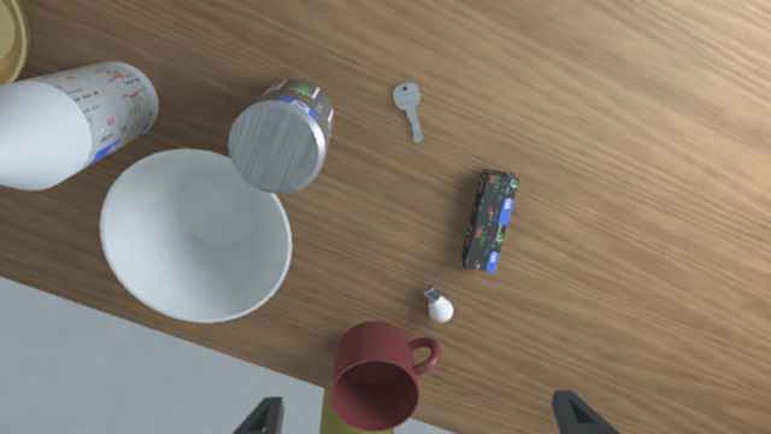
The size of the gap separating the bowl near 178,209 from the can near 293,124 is 6 millimeters.
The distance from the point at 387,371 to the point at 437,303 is 105 millimeters.
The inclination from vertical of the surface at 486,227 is 90 deg.
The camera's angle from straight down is 21 deg.
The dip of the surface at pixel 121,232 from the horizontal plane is 67 deg.
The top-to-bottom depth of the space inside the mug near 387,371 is 67 millimeters.
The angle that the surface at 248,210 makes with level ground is 0 deg.
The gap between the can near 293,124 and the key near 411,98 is 55 millimeters.
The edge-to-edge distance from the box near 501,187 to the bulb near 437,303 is 35 millimeters.
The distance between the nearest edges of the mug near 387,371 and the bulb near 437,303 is 17 millimeters.
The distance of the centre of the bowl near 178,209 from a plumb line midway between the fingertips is 171 millimeters.
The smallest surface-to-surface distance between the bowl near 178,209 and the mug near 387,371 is 100 millimeters.
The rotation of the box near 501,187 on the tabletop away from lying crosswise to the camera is 80 deg.
